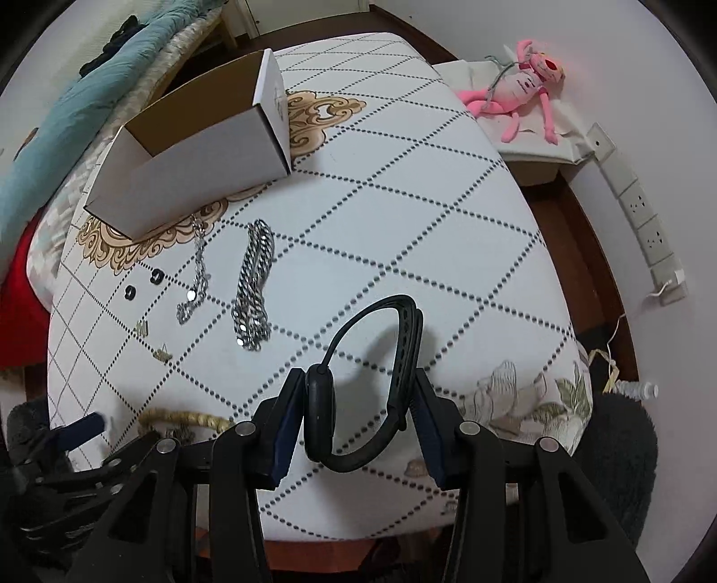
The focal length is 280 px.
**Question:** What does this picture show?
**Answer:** A black gripper is at a black, looped band above a table with a white patterned cover, where an open box, chains and other small items lie, with a pink plush toy off to the side.

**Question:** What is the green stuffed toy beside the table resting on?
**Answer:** The toy is pink, not green; it rests on a pale surface.

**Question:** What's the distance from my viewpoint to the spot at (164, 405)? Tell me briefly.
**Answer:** 156 millimeters from the camera.

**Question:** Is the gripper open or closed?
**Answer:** Partly open, around the black band.

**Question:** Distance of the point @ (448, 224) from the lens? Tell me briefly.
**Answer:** It's roughly 167 millimeters from the lens.

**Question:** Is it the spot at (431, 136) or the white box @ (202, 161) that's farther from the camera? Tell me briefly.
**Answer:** It's the spot at (431, 136).

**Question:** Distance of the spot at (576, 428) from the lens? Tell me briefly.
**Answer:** The depth is 124 millimeters.

